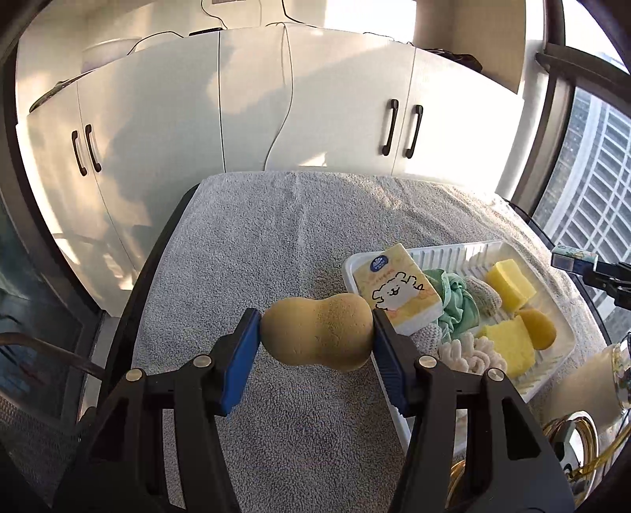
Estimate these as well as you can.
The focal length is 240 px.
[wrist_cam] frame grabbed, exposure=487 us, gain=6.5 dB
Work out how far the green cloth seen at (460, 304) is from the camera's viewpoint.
Somewhere near 19 cm.
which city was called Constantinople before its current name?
Istanbul was formerly called Constantinople.
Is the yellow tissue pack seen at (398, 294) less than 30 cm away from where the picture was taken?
yep
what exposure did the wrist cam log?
The logged exposure was 487 us.
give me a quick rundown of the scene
A black gripper is holding a tan, peanut-shaped object over a surface covered with a grey towel. A white tray on the towel holds a packet with a cartoon on it, a green cloth and several sponge-like items. White cabinets run along the back, and a tall building shows through the window on the right.
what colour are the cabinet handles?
Black
